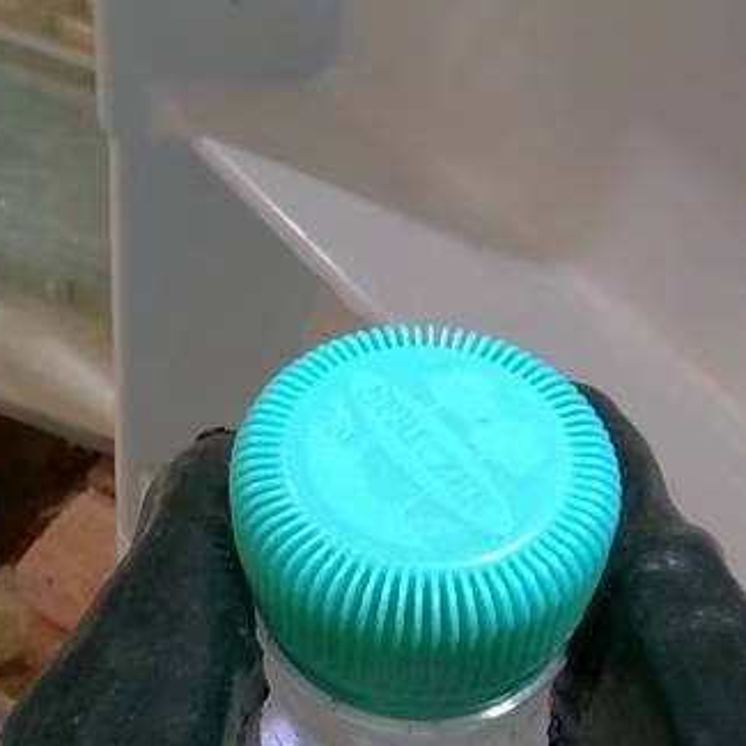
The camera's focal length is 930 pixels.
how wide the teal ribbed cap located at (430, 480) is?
2.9 cm
